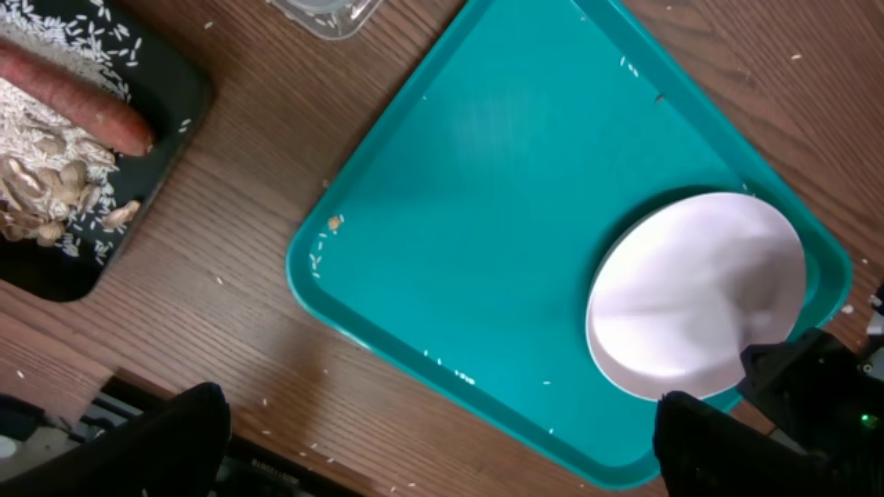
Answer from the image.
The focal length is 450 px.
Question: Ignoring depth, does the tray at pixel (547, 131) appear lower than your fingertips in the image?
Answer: no

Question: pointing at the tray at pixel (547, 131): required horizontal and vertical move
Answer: right 3.0 in, up 0.2 in

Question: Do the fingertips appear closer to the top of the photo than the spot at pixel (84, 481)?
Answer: yes

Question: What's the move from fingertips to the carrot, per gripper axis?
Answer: left 8.1 in, up 1.3 in, forward 7.7 in

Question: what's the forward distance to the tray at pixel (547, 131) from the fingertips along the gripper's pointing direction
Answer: 10.2 in

